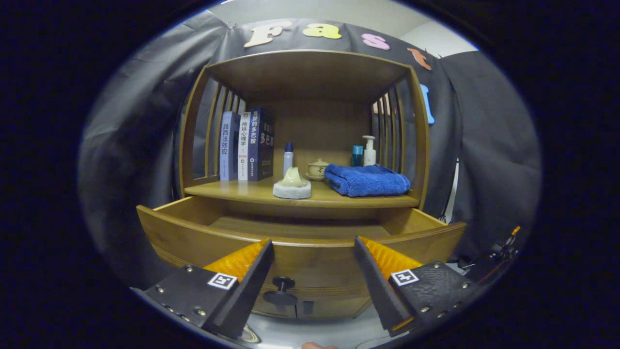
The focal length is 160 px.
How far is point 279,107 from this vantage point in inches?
23.14

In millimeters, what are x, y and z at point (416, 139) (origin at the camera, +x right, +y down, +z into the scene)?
(233, -107, 295)

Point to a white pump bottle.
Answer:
[370, 150]

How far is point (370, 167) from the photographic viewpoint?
1.474ft

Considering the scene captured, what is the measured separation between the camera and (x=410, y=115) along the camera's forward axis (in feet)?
2.12

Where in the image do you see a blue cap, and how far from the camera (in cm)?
(289, 147), 52.5 cm

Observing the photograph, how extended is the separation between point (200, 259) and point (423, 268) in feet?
0.80

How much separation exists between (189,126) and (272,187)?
0.28 metres

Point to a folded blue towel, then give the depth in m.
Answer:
(366,180), 0.305 m

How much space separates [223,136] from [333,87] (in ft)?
1.33

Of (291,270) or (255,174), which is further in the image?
(255,174)

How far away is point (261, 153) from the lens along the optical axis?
1.598 ft

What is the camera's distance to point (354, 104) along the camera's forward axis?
0.59m

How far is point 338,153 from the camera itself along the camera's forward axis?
2.044ft

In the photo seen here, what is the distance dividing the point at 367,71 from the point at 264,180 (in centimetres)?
49.5

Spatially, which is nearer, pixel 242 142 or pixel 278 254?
pixel 278 254

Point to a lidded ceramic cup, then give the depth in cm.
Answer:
(317,169), 50.6 cm

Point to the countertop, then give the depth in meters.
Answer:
(247, 189), 0.341 meters

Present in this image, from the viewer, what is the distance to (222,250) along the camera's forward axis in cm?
14.7

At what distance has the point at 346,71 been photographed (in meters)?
0.33

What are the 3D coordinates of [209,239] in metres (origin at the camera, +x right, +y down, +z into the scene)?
(-0.123, 0.078, 0.145)

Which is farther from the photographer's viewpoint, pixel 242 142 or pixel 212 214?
pixel 242 142
